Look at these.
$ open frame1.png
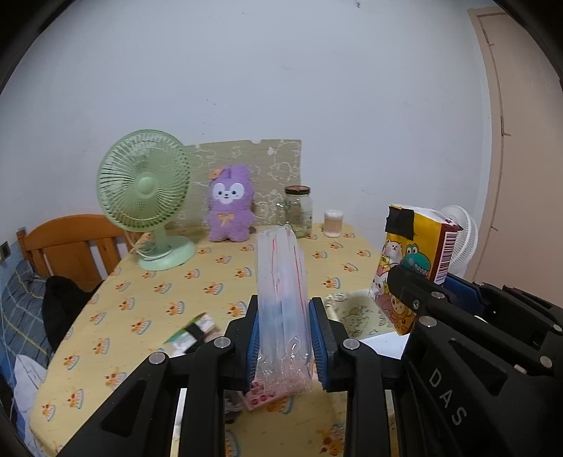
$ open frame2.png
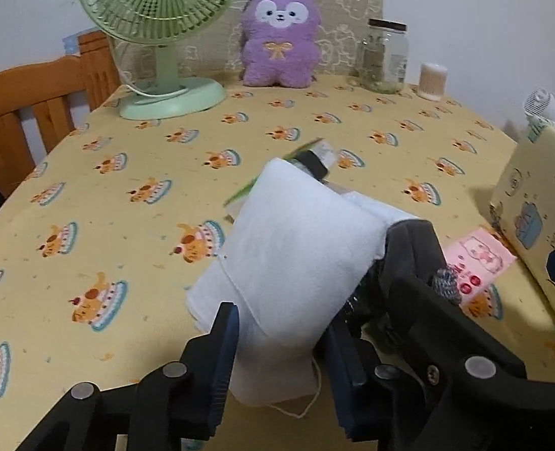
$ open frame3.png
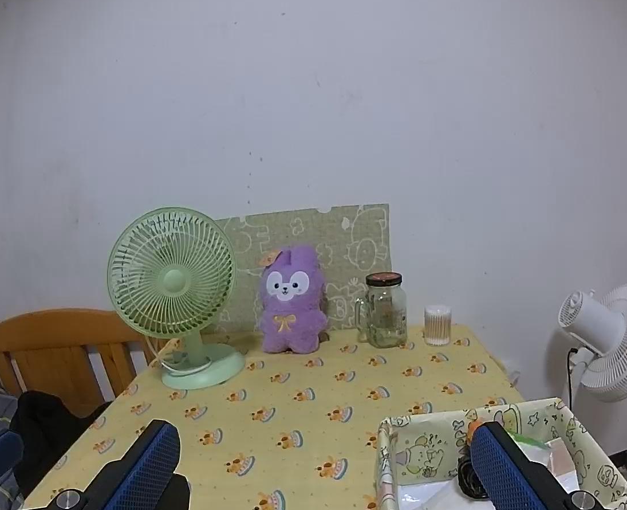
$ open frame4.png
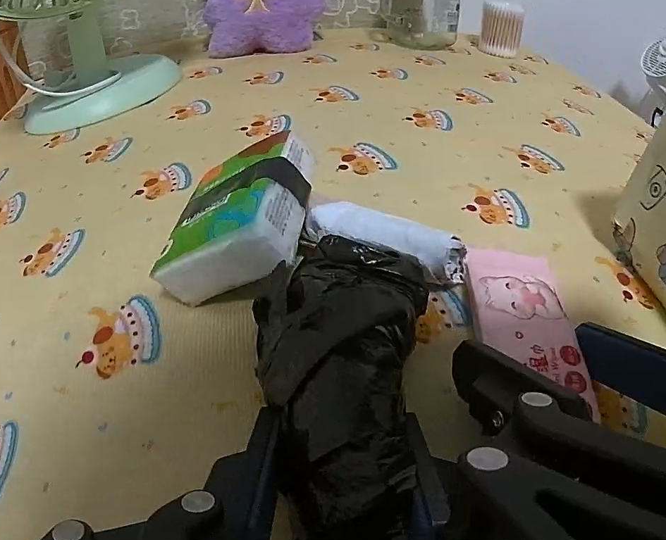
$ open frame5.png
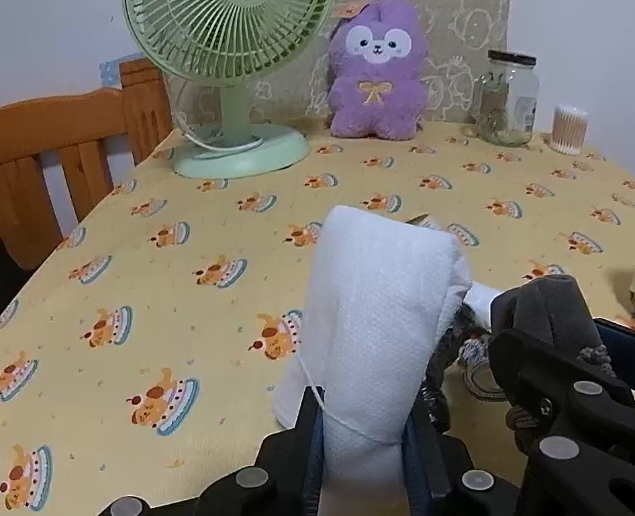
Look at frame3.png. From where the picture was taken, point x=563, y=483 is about 19.3 cm away.
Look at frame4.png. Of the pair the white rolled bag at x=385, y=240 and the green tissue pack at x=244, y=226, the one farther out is the white rolled bag.
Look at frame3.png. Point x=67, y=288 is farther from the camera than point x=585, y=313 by 25.9 cm.
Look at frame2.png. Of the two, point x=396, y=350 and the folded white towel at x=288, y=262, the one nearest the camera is the folded white towel at x=288, y=262.
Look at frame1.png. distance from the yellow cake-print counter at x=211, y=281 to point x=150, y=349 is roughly 20.2 cm
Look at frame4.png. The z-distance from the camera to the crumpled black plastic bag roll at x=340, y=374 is 10.2 cm.
